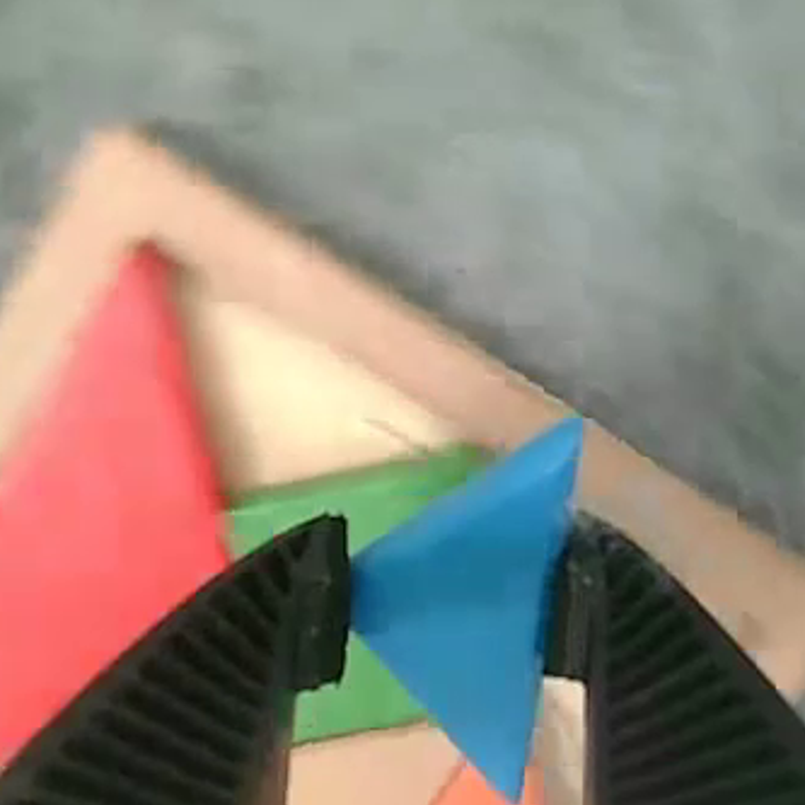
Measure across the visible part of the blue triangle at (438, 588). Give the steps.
Actual span ~ 2.3 cm
Opposite edges: (353, 572), (548, 609)
Apparent span = sqrt((548 - 353)**2 + (609 - 572)**2) = 198 px
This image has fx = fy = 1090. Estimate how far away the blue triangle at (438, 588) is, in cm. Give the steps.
Depth = focal length * actual span / apparent span = 1090 * 2.3 / 198 = 12.7 cm
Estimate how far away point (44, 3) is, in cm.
14.5
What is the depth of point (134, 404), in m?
0.15
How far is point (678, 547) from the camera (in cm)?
15.8
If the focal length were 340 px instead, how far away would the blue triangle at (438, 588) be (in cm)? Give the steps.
Depth = focal length * actual span / apparent span = 340 * 2.3 / 198 = 3.9 cm
